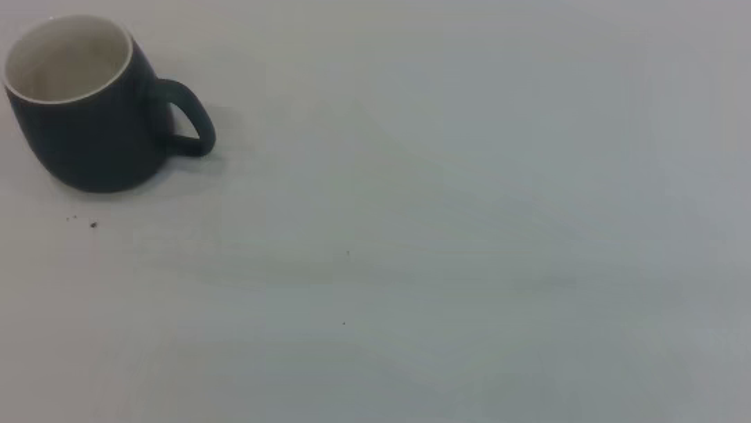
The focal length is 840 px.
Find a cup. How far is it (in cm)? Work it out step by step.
Position in the image: (90, 101)
Endpoints: (26, 137), (153, 74)
Size in pixels = √((153 - 26)² + (137 - 74)²) = 142 px
True size ≈ 9.5 cm
Distance from the camera = focal length · true size / size in pixels = 840 · 9.5 / 142 = 56.2 cm
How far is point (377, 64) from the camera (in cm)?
64.9
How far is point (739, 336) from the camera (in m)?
0.524
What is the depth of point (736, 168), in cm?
59.2
